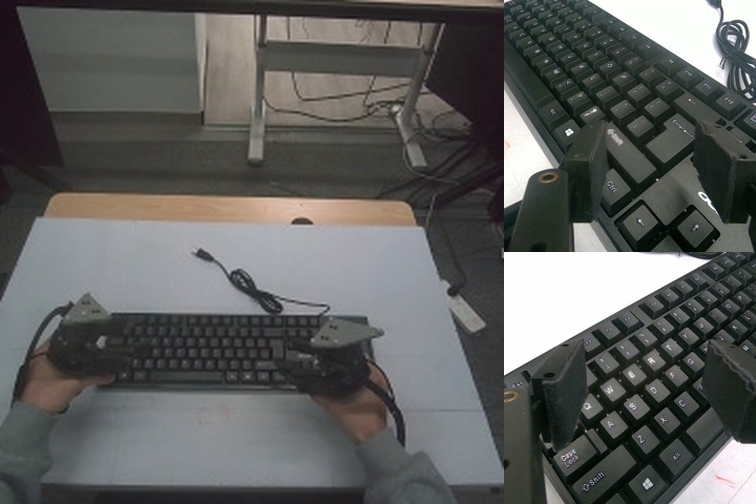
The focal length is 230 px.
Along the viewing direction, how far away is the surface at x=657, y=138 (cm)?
14.2
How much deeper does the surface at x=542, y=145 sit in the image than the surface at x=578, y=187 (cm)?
9.5
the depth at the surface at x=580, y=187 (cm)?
7.3
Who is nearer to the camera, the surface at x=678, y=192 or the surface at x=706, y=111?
surface at x=678, y=192
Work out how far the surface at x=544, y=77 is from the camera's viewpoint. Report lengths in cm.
18.7
